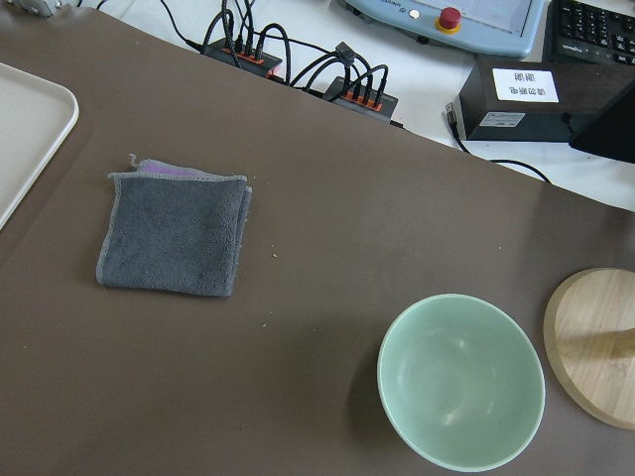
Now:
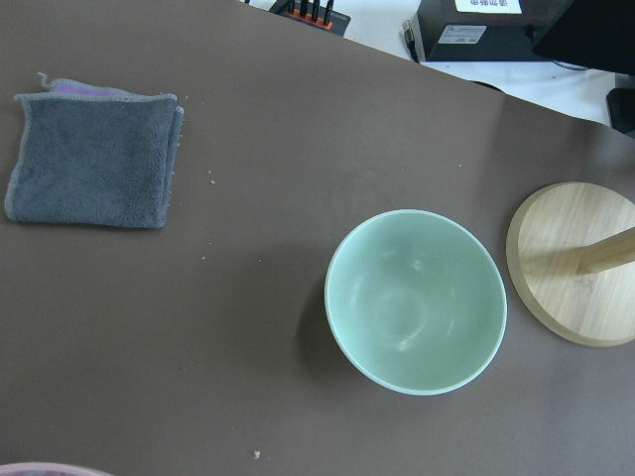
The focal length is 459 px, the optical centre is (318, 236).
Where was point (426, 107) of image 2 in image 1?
[469, 192]
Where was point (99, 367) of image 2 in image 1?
[169, 423]
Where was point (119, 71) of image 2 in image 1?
[197, 153]
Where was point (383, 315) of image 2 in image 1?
[427, 389]
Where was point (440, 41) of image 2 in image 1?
[481, 124]
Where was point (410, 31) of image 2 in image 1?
[452, 112]
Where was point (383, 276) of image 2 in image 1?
[428, 352]
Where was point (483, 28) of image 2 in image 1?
[522, 115]
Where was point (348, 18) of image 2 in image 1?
[396, 100]
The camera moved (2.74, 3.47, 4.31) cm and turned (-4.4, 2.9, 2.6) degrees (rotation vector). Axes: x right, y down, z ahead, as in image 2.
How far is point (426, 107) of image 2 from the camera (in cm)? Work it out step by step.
In image 1: (469, 192)
Lens distortion: small
Corrected for the turn = (469, 192) rotated by (4.4, -2.9, -2.6) degrees = (442, 151)
Shift in y = 151 − 107 = 44 px
Pixels from centre = 151 − 236 = -85 px
Depth = (focal length × move down − pixels from centre × move ahead) ÷ shift = (459 × 3.47 − (-85) × 4.31) ÷ 44 = (1592.73 − (-366.35)) ÷ 44 = 1959.08 ÷ 44 = 44.5 cm
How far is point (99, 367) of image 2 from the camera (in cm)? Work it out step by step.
In image 1: (169, 423)
Lens distortion: small
Corrected for the turn = (169, 423) rotated by (4.4, -2.9, -2.6) degrees = (155, 393)
Shift in x = 155 − 99 = 56 px
Pixels from centre = 155 − 318 = -163 px
Depth = (focal length × move right − pixels from centre × move ahead) ÷ shift = (459 × 2.74 − (-163) × 4.31) ÷ 56 = (1257.66 − (-702.53)) ÷ 56 = 1960.19 ÷ 56 = 35.0 cm
